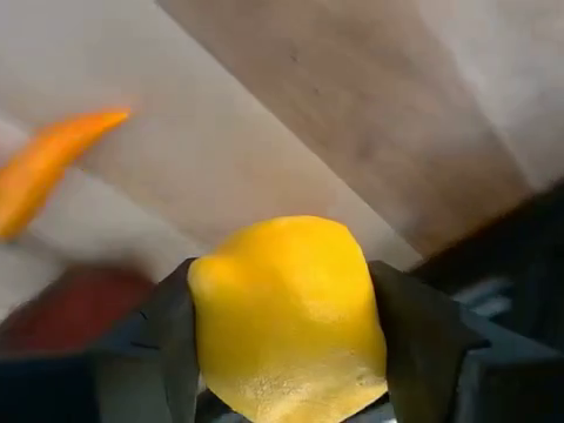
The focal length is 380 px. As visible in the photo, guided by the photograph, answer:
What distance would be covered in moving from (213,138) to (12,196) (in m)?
0.060

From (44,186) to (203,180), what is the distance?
46 millimetres

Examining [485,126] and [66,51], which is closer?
[66,51]

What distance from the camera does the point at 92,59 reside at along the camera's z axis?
95mm

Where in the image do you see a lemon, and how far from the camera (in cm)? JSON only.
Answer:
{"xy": [281, 311], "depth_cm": 8.2}

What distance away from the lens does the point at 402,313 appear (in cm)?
8.1

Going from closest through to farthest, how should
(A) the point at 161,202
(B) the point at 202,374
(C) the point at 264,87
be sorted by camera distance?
(B) the point at 202,374 < (C) the point at 264,87 < (A) the point at 161,202

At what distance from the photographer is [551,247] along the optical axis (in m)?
0.126

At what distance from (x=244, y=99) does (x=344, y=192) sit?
0.155 ft

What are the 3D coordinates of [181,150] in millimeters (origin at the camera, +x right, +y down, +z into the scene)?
(-31, -18, 115)

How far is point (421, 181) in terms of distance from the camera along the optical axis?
0.432 feet

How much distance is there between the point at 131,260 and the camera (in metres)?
0.141

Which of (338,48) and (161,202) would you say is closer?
(338,48)

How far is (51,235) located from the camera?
5.13 inches

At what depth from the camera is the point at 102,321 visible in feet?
0.375

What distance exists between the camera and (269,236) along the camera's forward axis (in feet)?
0.294

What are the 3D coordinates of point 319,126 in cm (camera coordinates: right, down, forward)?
(1.1, -2.5, 11.5)

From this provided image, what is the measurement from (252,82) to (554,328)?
0.110 metres
